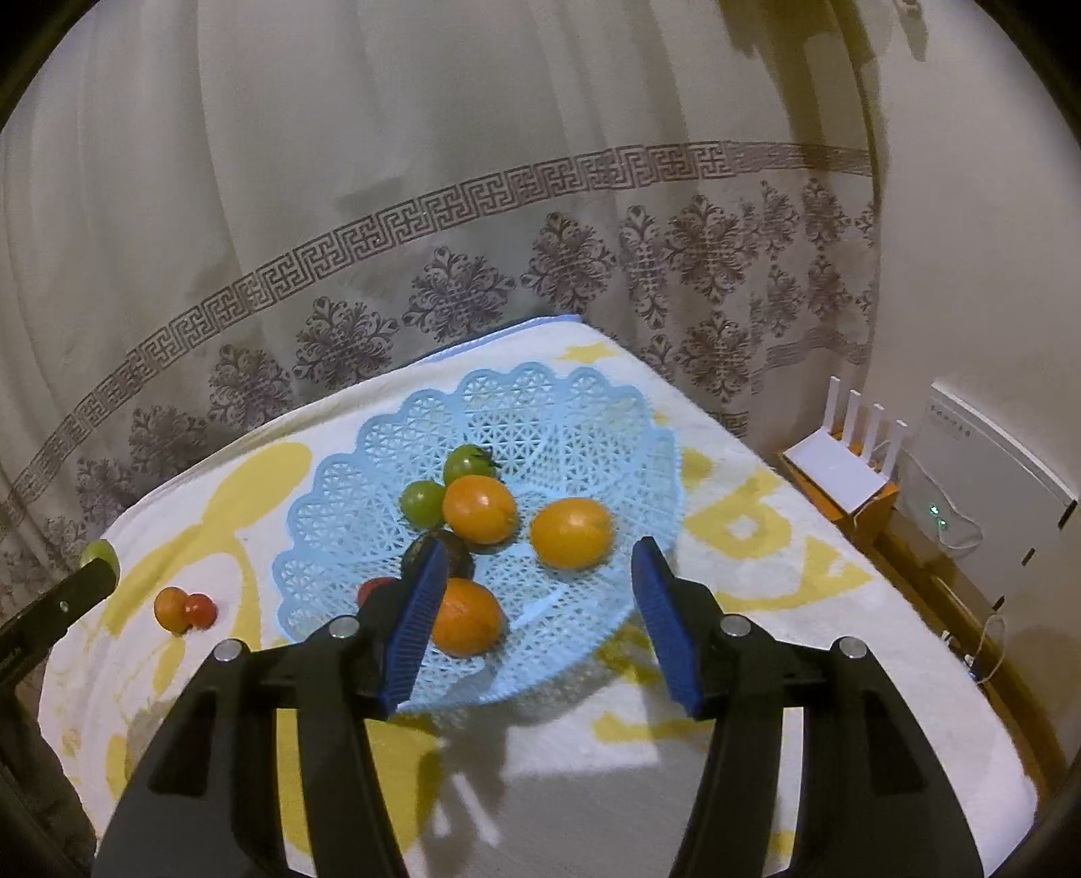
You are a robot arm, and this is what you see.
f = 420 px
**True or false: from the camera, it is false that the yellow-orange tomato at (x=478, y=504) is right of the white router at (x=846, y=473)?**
true

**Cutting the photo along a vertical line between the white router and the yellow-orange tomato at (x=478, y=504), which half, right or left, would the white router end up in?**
right

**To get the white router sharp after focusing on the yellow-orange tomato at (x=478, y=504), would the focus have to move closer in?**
no

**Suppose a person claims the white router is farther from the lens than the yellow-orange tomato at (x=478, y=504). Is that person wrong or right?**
right

